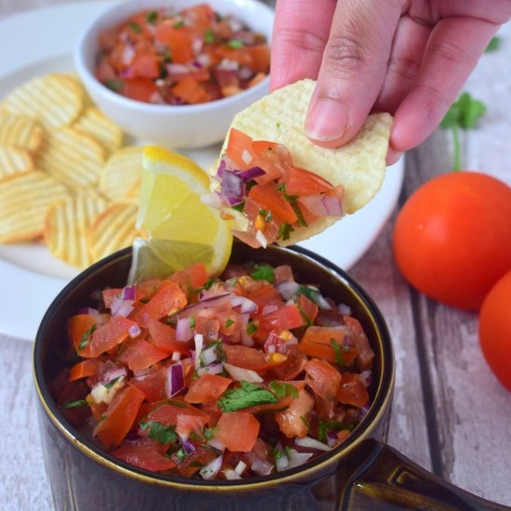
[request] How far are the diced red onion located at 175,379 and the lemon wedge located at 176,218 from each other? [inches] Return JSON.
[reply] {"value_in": 3.0}
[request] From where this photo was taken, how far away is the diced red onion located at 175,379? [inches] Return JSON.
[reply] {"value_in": 14.3}
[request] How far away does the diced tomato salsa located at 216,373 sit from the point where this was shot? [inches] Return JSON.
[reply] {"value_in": 14.3}
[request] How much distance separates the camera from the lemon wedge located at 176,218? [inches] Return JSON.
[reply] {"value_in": 16.4}
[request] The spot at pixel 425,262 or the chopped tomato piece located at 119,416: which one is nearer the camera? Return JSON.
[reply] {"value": "chopped tomato piece located at 119,416"}
